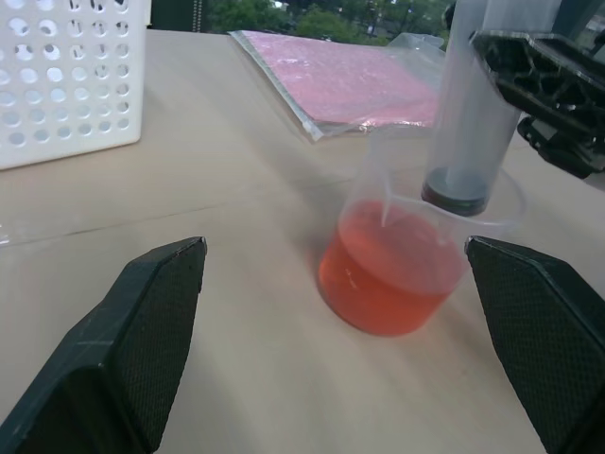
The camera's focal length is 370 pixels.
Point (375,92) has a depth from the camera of 49.0 centimeters.
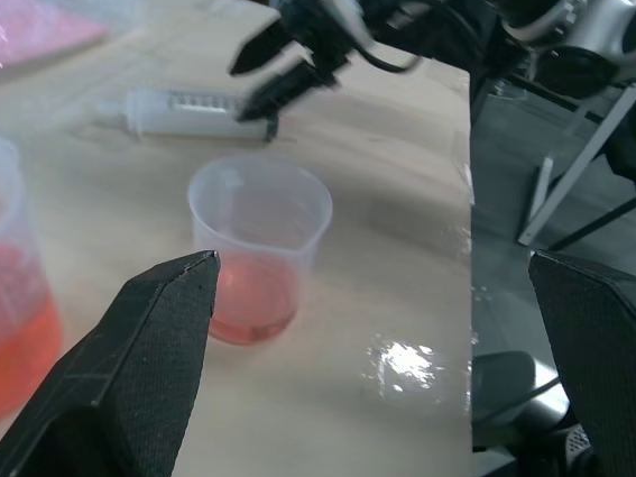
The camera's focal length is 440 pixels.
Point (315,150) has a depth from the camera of 42.6 centimeters.
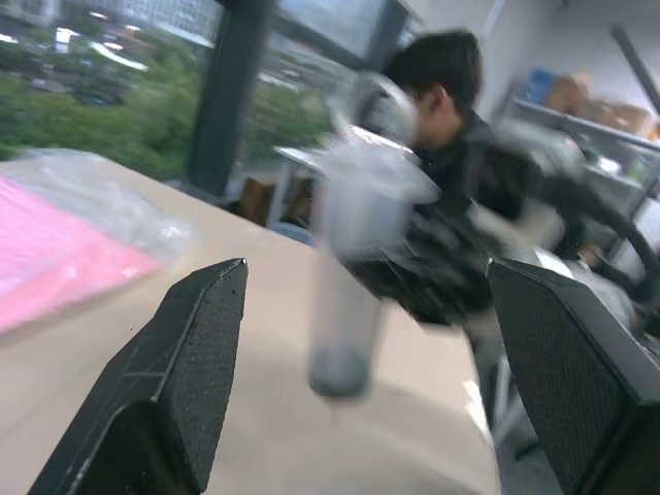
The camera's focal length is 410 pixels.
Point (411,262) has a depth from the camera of 16.7 centimeters.
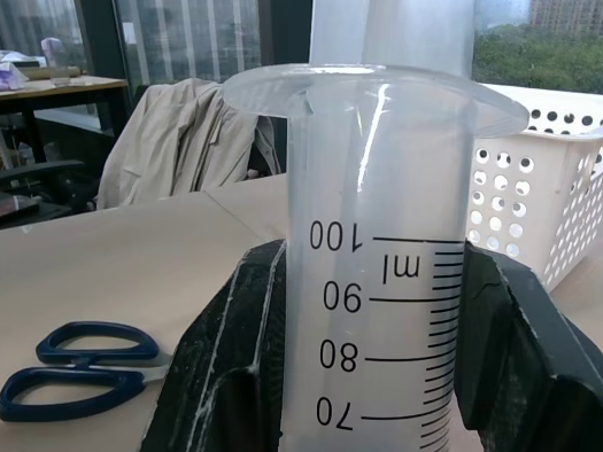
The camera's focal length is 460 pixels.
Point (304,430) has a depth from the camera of 8.0 centimeters.
